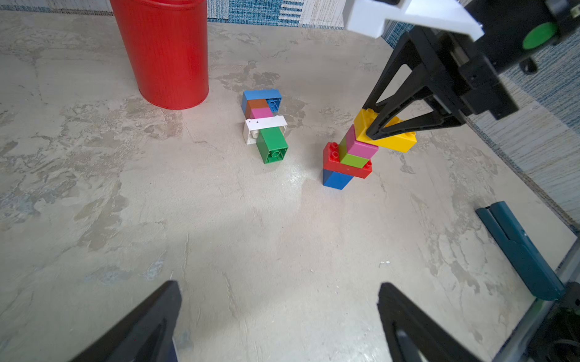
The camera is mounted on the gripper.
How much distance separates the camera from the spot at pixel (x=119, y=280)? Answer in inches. 7.8 inches
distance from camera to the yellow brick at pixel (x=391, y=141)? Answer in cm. 24.4 centimeters
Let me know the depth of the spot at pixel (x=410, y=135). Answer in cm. 23.7 centimeters
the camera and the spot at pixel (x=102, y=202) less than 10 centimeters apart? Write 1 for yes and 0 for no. 0
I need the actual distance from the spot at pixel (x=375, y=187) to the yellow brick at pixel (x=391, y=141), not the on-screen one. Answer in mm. 128 millimeters
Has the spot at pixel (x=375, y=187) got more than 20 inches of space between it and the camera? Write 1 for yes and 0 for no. 0
